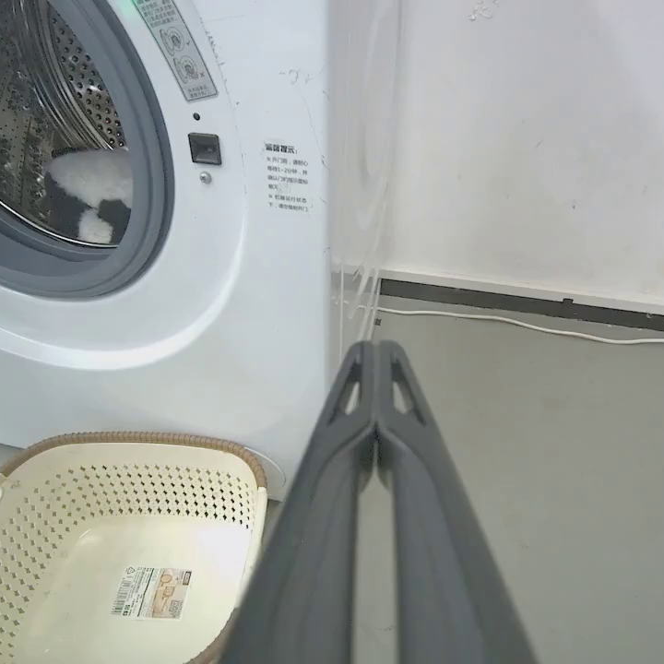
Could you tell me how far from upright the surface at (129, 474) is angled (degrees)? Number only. 8
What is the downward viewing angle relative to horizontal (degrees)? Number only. 41
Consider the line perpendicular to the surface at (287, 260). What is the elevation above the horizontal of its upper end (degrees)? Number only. 4
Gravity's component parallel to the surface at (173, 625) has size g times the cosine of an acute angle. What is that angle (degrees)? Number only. 89
